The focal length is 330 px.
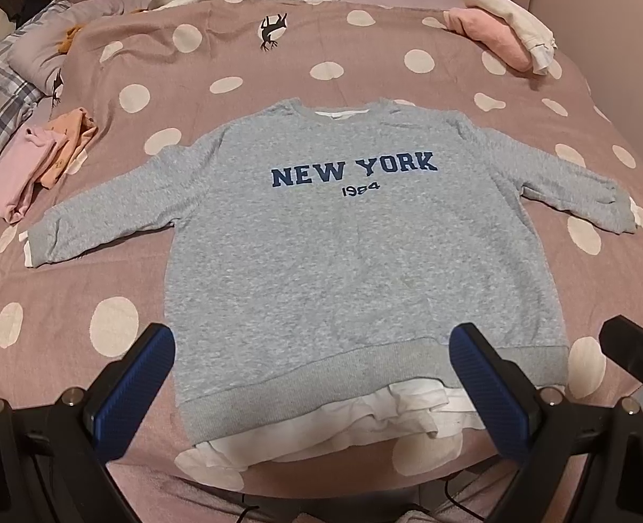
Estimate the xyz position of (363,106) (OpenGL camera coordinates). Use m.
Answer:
(0.071, 0.256, -0.502)

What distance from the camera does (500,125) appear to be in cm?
47.5

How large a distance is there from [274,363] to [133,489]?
0.760ft

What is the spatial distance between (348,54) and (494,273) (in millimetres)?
527

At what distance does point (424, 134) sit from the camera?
1.461 ft

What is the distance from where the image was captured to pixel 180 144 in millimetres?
463

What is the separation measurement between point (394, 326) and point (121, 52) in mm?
747

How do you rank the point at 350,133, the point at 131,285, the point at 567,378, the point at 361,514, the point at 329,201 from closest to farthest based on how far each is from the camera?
the point at 567,378 < the point at 131,285 < the point at 329,201 < the point at 350,133 < the point at 361,514

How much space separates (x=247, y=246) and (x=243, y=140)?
19.4cm

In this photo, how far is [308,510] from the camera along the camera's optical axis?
552 mm

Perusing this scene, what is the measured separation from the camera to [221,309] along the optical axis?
307 millimetres

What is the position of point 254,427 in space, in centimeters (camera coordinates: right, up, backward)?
(-5.3, -13.6, -23.9)

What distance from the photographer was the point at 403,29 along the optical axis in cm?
59.1

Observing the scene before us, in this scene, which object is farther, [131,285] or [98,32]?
[98,32]

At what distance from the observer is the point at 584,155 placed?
0.446 metres

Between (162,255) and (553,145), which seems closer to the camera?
(162,255)

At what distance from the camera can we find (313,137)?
45.5cm

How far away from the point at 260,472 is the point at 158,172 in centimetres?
40.4

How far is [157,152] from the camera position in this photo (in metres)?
0.457

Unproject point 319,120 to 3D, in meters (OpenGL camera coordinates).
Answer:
(-0.002, 0.215, -0.472)

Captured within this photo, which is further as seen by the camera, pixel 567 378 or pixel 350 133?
pixel 350 133

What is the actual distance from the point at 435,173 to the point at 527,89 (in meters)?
0.436

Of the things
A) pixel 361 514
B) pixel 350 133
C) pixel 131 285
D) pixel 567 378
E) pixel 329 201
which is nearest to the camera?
pixel 567 378
